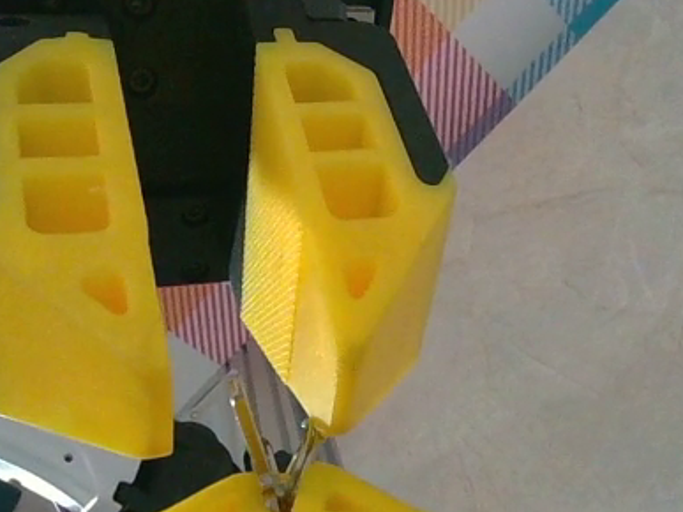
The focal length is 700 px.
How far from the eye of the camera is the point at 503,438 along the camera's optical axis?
44.1cm

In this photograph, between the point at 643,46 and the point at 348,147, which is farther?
the point at 643,46

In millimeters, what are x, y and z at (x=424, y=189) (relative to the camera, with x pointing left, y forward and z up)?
(-12, 103, 10)

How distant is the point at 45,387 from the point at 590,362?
394 mm

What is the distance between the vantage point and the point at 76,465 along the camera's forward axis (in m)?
0.408

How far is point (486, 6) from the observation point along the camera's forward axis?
0.700 m

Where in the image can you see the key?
[256,440]

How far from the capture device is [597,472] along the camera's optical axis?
0.381 meters

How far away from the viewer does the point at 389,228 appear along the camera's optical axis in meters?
0.096

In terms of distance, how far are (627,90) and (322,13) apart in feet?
1.634

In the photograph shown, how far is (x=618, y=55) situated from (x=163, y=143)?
0.553 m

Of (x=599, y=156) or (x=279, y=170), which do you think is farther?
(x=599, y=156)

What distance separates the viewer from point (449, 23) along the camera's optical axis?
0.699 m

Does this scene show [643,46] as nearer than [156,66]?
No

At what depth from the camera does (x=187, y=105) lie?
5.43 inches

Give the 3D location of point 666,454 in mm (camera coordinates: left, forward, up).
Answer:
(-160, 360, -98)

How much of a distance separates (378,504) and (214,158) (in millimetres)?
88

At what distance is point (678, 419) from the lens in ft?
1.204
